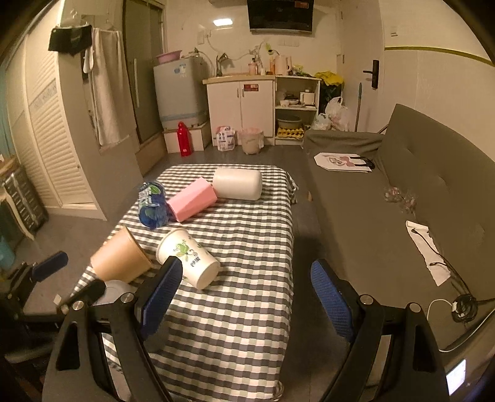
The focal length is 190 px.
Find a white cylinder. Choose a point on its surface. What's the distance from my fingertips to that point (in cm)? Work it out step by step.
Where the fingertips would meet: at (248, 260), depth ~ 12.9 cm
White cylinder: at (231, 183), depth ~ 41.0 cm
Forward = object depth - fingertip depth = 41.0 - 12.9 = 28.1 cm
Right of the fingertips ~ -3.6 cm
Down from the fingertips ~ -8.8 cm
Distance = sqrt(forward**2 + right**2 + down**2) = sqrt(28.1**2 + (-3.6)**2 + (-8.8)**2) = 29.7 cm
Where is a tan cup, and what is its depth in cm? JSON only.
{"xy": [121, 258], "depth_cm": 23.6}
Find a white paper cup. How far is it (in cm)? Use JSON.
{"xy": [200, 265], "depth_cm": 24.5}
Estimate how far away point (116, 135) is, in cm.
111.7
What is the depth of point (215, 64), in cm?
182.8
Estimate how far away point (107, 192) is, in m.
1.168
